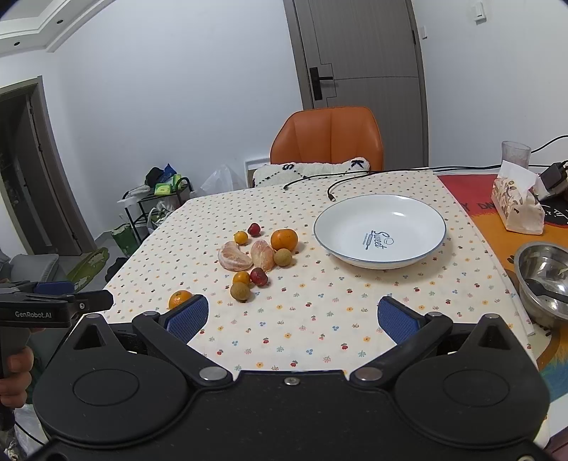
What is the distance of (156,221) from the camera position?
5.993ft

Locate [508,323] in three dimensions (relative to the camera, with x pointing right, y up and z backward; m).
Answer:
(0.252, -0.105, -0.219)

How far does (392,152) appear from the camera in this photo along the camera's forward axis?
1784mm

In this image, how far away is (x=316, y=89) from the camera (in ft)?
5.296

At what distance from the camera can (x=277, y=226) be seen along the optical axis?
1.696 feet

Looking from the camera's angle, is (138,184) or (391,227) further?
(138,184)

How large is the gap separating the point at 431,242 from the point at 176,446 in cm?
38.7

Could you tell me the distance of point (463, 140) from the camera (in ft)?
3.805

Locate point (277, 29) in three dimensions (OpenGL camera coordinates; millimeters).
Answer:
(-99, 1394, -1413)

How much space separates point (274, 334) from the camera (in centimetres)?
29.2

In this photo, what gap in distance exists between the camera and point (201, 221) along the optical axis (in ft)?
1.990

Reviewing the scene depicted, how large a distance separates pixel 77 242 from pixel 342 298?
123.77 inches

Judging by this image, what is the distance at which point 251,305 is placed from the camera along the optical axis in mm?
342

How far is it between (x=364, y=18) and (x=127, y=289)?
6.417ft

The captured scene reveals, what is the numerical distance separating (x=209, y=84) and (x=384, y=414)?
81.00 inches

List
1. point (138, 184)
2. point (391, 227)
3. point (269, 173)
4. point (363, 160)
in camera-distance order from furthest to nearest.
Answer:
point (138, 184)
point (269, 173)
point (363, 160)
point (391, 227)

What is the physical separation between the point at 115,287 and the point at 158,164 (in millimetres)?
1894

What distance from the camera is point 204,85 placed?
1655 millimetres

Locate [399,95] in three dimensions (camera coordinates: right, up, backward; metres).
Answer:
(0.752, 0.964, -1.558)

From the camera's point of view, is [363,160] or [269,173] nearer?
[363,160]

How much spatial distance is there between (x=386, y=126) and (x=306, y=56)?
2.443ft

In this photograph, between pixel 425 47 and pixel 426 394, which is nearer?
pixel 426 394

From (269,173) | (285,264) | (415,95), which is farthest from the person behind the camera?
(415,95)
